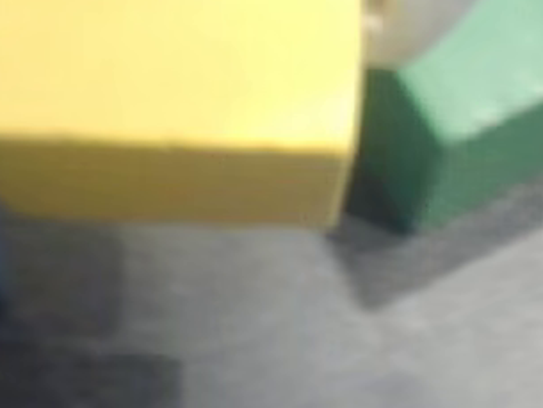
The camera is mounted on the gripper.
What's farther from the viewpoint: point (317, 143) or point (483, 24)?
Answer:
point (483, 24)
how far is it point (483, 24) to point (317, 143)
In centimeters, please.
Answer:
6.3cm
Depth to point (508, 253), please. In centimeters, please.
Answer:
16.3cm
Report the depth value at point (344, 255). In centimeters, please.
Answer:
16.3cm
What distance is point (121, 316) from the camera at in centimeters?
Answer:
15.9cm
